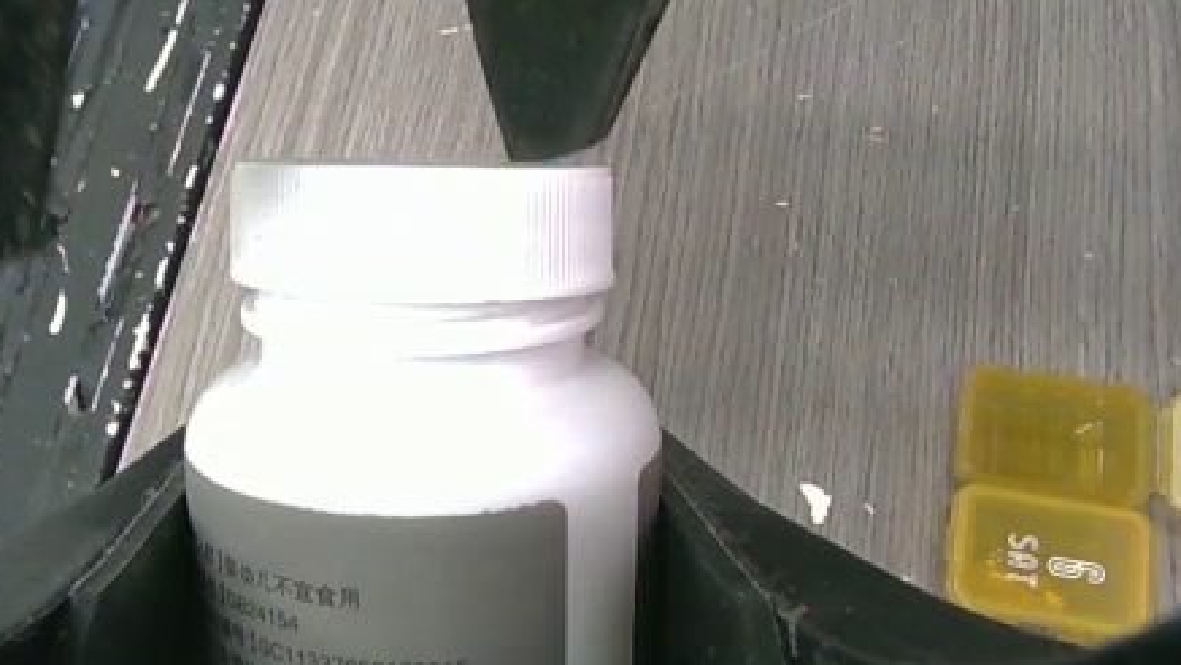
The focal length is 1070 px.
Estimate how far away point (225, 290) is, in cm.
31.9
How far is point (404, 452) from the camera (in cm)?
9.2
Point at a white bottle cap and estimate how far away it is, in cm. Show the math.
Position in the image: (363, 233)
Endpoints: (230, 232), (608, 236)
Span in pixels = √((608 - 230)² + (236 - 232)²) = 378 px
Physical span ≈ 3.6 cm
Depth = focal length · physical span / span in pixels = 1070 · 3.6 / 378 = 10.2 cm
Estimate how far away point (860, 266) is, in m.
0.28
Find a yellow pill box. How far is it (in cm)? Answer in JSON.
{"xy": [1047, 563], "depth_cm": 23.1}
